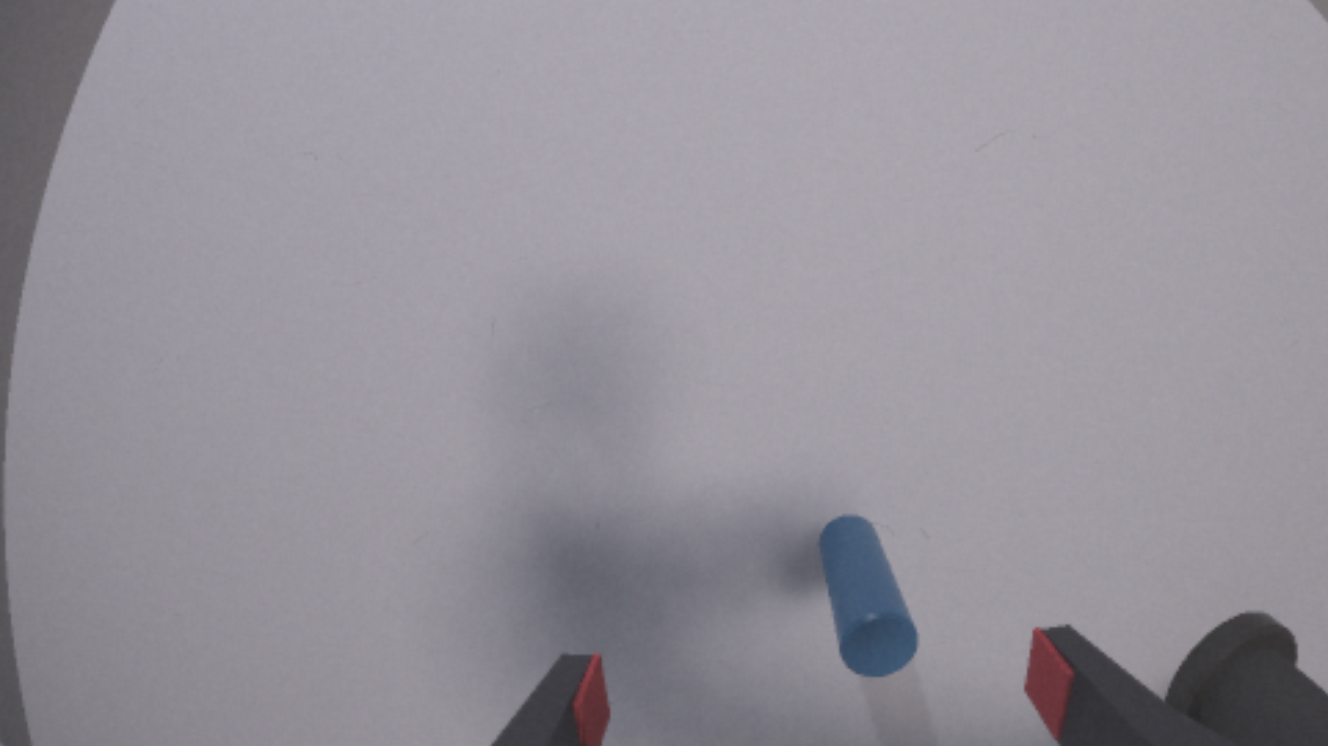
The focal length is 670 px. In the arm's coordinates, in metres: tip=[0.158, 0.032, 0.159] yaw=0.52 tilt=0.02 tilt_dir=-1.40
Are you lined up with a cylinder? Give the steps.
Cylinder: pixel (865, 600)
Going straight down, the gripper lands at: (790, 459)
Offset right in the picture ≈ 0.020 m
Offset up in the picture ≈ -0.025 m
Picture right, in the arm's axes = (cos(yaw), sin(yaw)) = (cos(0.52), sin(0.52)) = (0.868, 0.497)
Picture up, in the arm's axes = (-sin(yaw), cos(yaw)) = (-0.497, 0.868)
Move = offset right × picture right + offset up × picture up = 0.020 × (0.868, 0.497) + (-0.025) × (-0.497, 0.868) = (0.030, -0.012) m
Goal = tip + move = (0.158, 0.032) + (0.030, -0.012) = (0.188, 0.020) m
Length of the move = √(0.030² + (-0.012)²) = 0.032 m
Lined up (within 0.02 m)? 0.032 ≥ 0.02, so no
